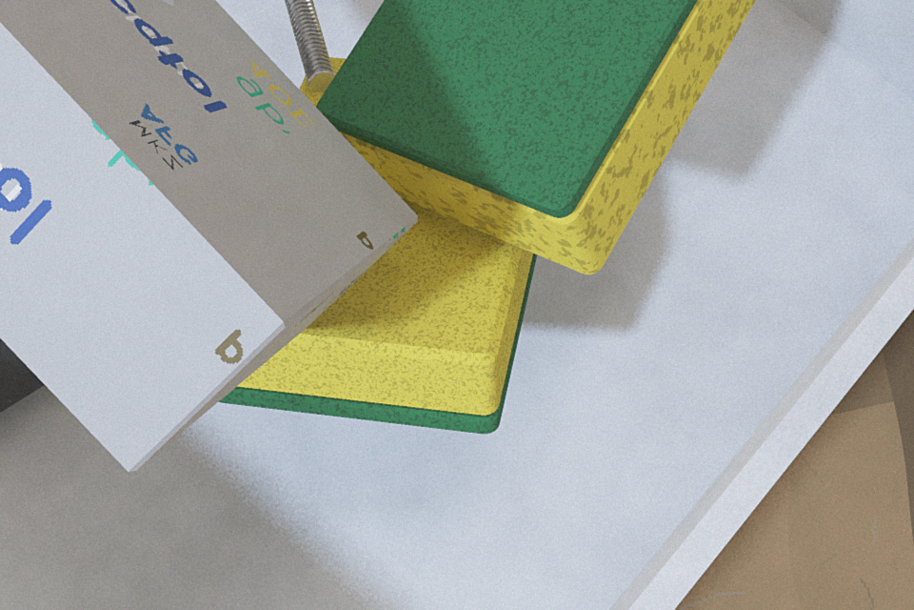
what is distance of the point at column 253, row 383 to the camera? 34.7 centimetres
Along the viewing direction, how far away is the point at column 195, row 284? 23.3 centimetres
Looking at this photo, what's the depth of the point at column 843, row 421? 43.9 centimetres
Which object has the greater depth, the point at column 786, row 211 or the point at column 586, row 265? the point at column 786, row 211
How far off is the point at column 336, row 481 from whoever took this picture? 41.7 centimetres
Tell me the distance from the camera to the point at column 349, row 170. 31.0 centimetres
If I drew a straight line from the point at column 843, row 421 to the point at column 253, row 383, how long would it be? 19.0 centimetres
